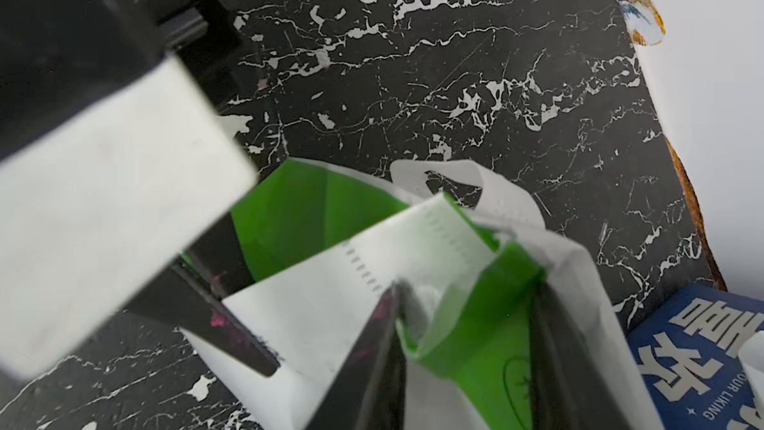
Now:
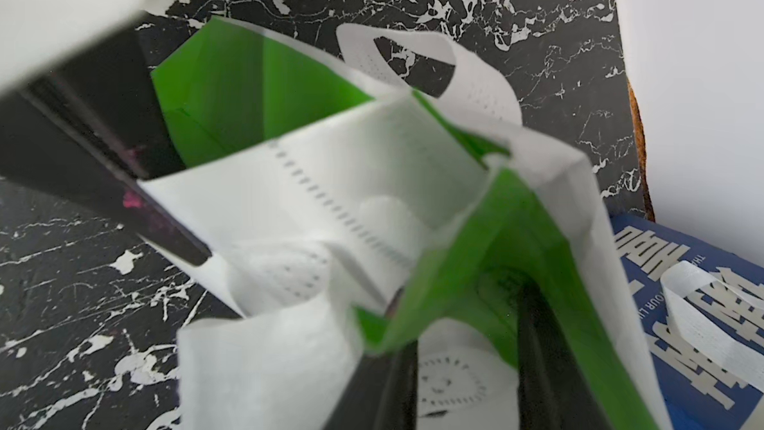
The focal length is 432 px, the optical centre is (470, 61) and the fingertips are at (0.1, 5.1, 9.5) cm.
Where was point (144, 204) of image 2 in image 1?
[226, 322]
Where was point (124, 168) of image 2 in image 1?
[211, 292]
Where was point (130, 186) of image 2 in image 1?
[216, 306]
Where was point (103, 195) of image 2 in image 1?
[196, 318]
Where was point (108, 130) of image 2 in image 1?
[201, 261]
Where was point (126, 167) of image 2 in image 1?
[212, 291]
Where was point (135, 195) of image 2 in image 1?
[220, 315]
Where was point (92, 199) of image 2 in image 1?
[188, 323]
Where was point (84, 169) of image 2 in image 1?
[182, 297]
